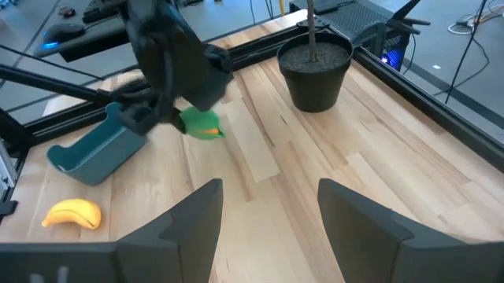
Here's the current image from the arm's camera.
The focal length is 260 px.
Pushing it toward the image centre, which direction does the banana go: left or right?

right

The banana should sit in the middle of the final image. Trimming is not allowed, only adding canvas: which side, left or right?

left

